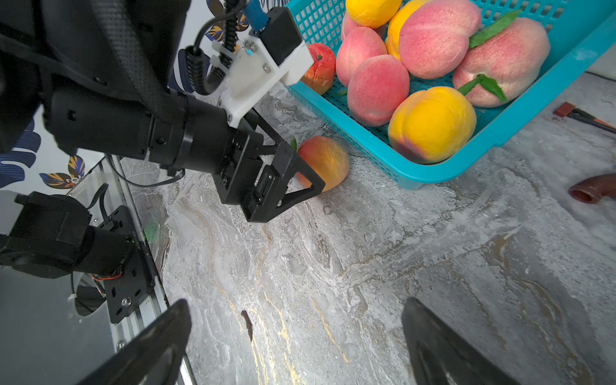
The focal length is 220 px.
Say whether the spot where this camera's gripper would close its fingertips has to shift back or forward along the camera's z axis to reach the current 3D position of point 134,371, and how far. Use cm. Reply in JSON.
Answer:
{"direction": "back", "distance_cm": 3.3}

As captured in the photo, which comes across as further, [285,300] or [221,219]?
[221,219]

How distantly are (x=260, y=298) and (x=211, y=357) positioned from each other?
84 millimetres

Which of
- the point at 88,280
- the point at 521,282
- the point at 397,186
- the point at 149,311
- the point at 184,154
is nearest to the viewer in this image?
the point at 184,154

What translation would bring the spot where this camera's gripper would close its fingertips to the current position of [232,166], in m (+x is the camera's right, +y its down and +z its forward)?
(-0.057, -0.068, 0.090)

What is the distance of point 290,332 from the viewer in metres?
0.243

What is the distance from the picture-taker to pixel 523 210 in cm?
22.1

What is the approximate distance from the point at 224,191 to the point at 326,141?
0.449 feet

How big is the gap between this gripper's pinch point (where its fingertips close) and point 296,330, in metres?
0.177

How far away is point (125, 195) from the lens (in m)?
0.450

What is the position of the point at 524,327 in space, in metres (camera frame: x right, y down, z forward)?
(0.196, 0.112, 0.187)

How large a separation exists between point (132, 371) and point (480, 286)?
0.269 meters

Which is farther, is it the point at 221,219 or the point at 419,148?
the point at 221,219

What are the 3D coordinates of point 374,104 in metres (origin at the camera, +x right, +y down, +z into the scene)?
(0.094, -0.097, 0.266)

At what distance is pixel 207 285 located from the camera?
0.991 ft

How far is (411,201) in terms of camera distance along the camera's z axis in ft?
0.855

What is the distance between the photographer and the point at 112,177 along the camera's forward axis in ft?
1.615

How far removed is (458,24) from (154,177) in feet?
1.741

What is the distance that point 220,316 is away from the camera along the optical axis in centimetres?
27.7

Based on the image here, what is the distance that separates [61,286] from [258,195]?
469mm

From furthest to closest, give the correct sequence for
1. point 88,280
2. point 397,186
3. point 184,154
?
point 88,280 → point 397,186 → point 184,154

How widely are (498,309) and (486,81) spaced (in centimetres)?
21.8

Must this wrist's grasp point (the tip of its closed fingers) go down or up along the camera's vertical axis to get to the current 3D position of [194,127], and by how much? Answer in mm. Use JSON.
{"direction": "up", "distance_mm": 96}

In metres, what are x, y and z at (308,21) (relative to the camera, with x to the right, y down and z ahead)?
(0.018, -0.270, 0.372)

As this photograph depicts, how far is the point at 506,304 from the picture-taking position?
196mm

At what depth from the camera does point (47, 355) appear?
335 mm
